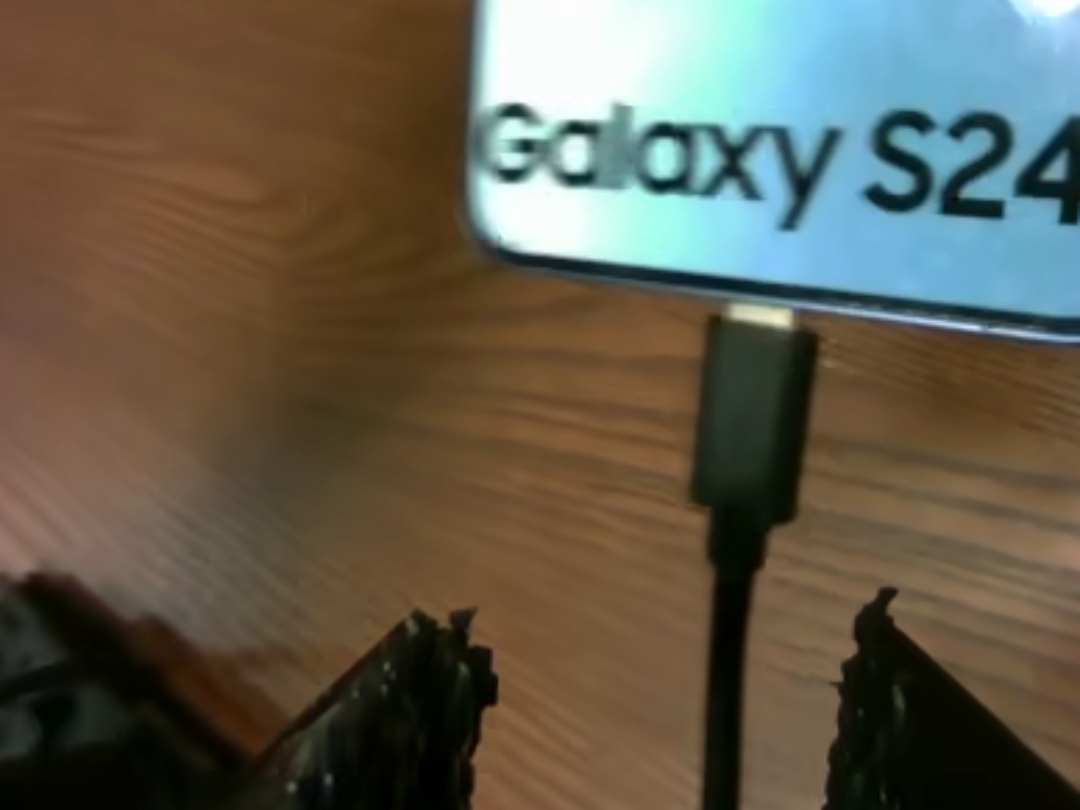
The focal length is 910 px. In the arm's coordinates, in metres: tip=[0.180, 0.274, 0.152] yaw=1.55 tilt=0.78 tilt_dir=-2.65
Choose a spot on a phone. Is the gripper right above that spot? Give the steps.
Phone: pixel (858, 51)
Going straight down, the gripper lands at: (936, 598)
Error right in the image ≈ 0.027 m (measured parallel to the ground, though from here the point appears left of the landing spot)
Error up in the image ≈ 0.056 m
Image right, in the arm's axes = (cos(yaw), sin(yaw)) = (cos(1.55), sin(1.55)) = (0.021, 1.000)
Image up, in the arm's axes = (-sin(yaw), cos(yaw)) = (-1.000, 0.021)
Move = error right × image right + error up × image up = 0.027 × (0.021, 1.000) + 0.056 × (-1.000, 0.021) = (-0.055, 0.028) m
Target = tip + move = (0.180, 0.274) + (-0.055, 0.028) = (0.125, 0.302) m
Distance to move = √((-0.055)² + 0.028²) = 0.062 m
Lined up (within 0.02 m)? 0.062 ≥ 0.02, so no
